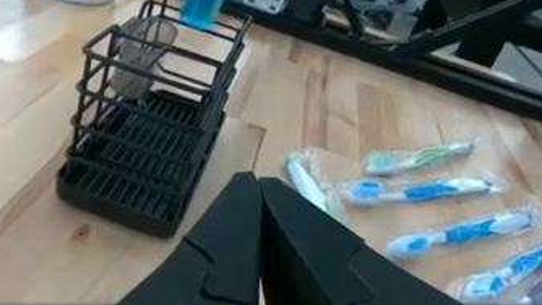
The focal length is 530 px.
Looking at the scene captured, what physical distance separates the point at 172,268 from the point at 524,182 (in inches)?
22.17

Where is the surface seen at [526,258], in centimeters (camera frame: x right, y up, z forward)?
(19.3, -8.0, 43.4)

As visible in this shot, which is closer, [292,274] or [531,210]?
[292,274]

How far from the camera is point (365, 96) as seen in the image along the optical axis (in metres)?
0.634

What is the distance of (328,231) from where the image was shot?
0.082m

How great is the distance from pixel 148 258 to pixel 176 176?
0.072m

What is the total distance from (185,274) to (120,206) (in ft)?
0.876

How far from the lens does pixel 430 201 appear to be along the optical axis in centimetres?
47.2

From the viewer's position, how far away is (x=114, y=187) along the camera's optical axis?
0.342 meters

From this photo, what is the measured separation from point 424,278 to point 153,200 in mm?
190

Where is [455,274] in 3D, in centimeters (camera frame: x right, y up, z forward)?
(12.7, -8.5, 39.4)

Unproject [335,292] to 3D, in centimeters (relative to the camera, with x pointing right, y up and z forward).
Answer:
(0.7, -1.6, 6.4)

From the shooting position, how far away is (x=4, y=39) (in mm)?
475

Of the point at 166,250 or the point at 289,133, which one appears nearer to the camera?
the point at 166,250

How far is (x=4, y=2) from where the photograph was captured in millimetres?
548

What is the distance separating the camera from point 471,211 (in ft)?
1.568

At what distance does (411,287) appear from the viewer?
6.7 cm

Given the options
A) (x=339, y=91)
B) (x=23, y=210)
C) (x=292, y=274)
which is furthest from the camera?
(x=339, y=91)

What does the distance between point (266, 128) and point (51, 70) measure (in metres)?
0.204

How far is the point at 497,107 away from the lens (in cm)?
74.0

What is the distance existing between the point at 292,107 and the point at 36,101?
0.835 ft

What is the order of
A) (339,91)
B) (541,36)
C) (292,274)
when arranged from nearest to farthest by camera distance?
1. (292,274)
2. (339,91)
3. (541,36)
